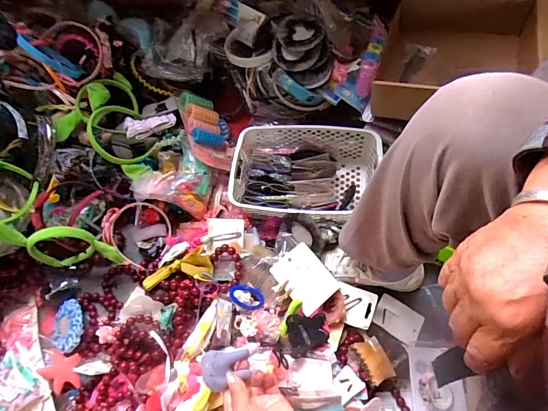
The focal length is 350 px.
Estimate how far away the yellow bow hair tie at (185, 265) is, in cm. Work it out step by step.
Edge pixels: (142, 282), (213, 270)
Real size ~ 13.2 cm
Apparent size = sqrt((213 - 142)**2 + (282 - 270)**2) = 72 px
Distance from the camera = focal length * real size / apparent size = 350 * 13.2 / 72 = 64.2 cm
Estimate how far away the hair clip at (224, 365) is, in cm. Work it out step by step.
Edge pixels: (201, 373), (250, 373)
Real size ~ 6.3 cm
Apparent size = 250 - 201 = 49 px
Distance from the camera = focal length * real size / apparent size = 350 * 6.3 / 49 = 45.0 cm
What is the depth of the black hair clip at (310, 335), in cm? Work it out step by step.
Edge pixels: (297, 314), (297, 358)
Real size ~ 7.0 cm
Apparent size = 358 - 314 = 44 px
Distance from the camera = focal length * real size / apparent size = 350 * 7.0 / 44 = 55.7 cm
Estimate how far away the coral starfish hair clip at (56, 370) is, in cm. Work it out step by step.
Edge pixels: (56, 350), (56, 395)
Real size ~ 7.9 cm
Apparent size = 395 - 350 = 45 px
Distance from the camera = focal length * real size / apparent size = 350 * 7.9 / 45 = 61.4 cm
